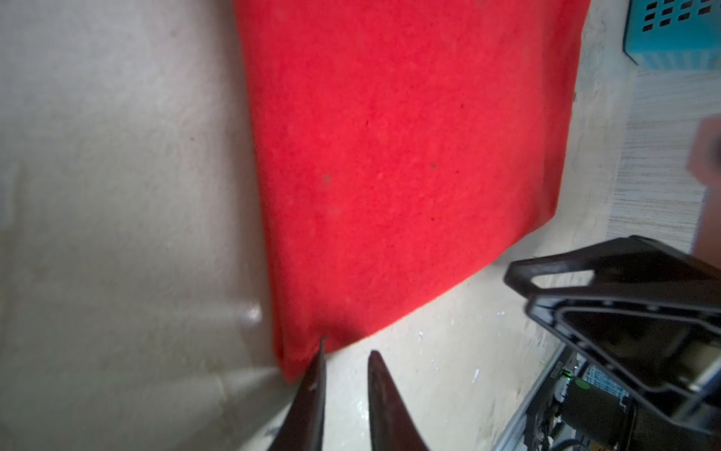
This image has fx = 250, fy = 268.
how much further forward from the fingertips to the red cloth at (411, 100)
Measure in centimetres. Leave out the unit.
3.7
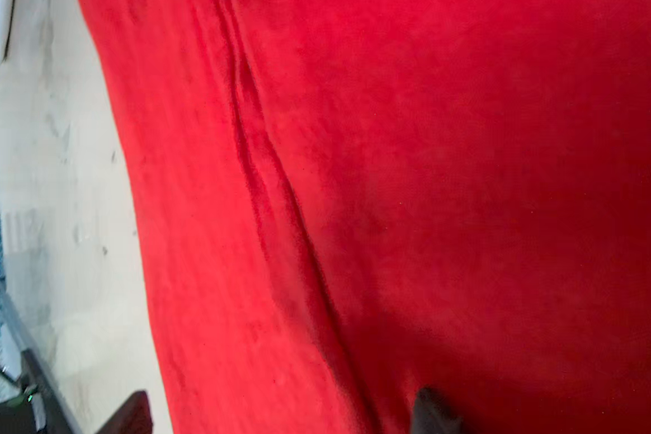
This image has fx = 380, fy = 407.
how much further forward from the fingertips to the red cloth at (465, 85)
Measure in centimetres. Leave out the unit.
1.7
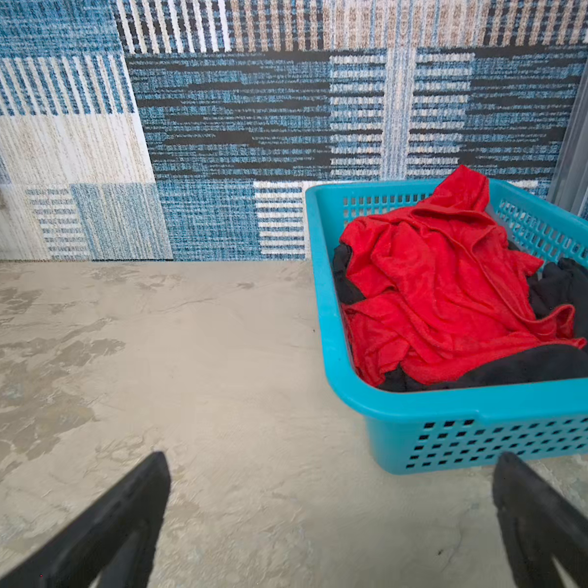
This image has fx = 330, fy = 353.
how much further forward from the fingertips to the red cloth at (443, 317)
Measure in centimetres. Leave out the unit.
15.4
